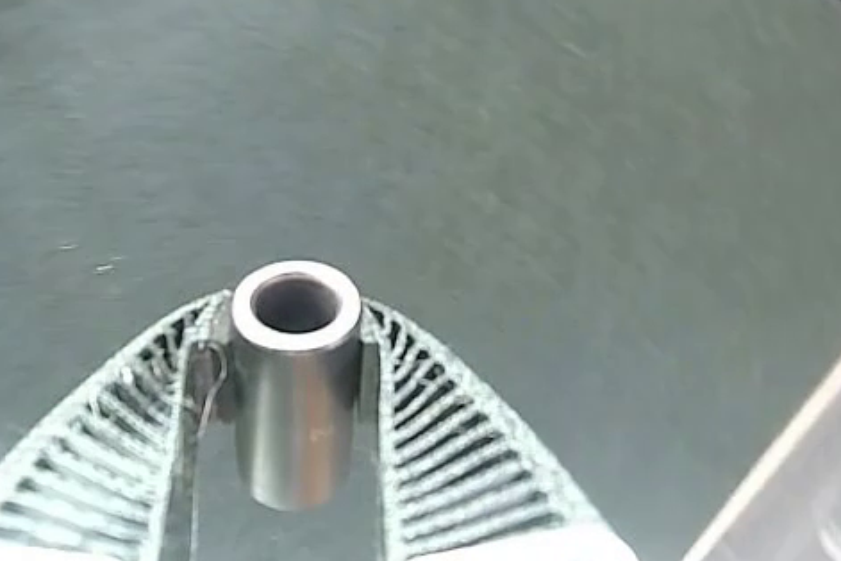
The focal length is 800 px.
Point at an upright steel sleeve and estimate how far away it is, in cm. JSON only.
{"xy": [295, 385], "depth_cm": 12.1}
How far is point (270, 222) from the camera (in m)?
0.28
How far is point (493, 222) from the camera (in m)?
0.31
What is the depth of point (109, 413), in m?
0.10
